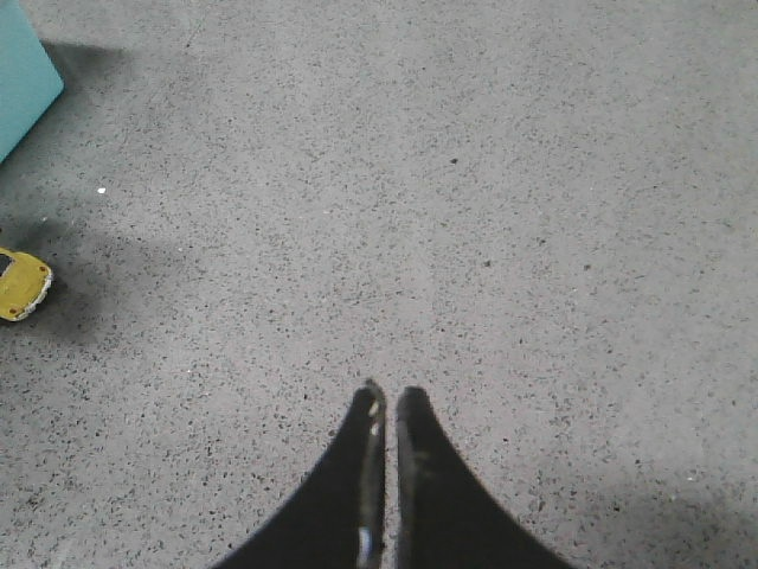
The forward offset of the yellow beetle at (25, 275) from the gripper's fingertips along the approach axis is 10 inches.
The lateral shift required before the jaws line up with the yellow beetle at (25, 275) is 9 inches left.
